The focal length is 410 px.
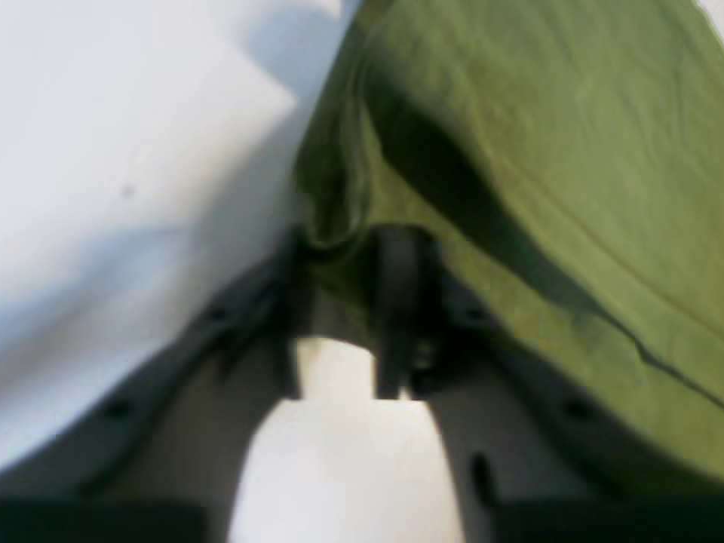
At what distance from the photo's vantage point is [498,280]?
0.165 metres

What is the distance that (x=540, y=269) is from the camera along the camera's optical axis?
6.88 inches

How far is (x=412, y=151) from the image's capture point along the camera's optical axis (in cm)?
14.5

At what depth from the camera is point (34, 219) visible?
0.295ft

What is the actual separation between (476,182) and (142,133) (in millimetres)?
113

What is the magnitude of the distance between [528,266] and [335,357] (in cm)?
9.4

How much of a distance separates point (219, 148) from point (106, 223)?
0.035m

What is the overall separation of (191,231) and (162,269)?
1.2 cm

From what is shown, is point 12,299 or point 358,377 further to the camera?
point 358,377

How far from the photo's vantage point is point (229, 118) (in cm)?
11.5

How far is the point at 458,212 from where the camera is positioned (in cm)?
15.7

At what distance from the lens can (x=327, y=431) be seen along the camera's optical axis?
4.98 inches

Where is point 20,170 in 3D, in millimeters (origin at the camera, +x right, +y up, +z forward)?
(-77, 23, 90)

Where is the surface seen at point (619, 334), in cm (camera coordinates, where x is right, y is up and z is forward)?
(12.2, -3.0, 19.7)

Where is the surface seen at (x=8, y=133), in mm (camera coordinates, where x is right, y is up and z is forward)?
(-79, 31, 89)

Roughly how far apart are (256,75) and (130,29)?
0.033 meters

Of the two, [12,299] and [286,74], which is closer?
[12,299]

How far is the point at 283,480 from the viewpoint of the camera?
0.118 meters

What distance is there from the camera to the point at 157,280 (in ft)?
0.332

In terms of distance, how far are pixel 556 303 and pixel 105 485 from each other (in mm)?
176

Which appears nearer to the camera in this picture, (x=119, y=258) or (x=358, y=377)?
(x=119, y=258)
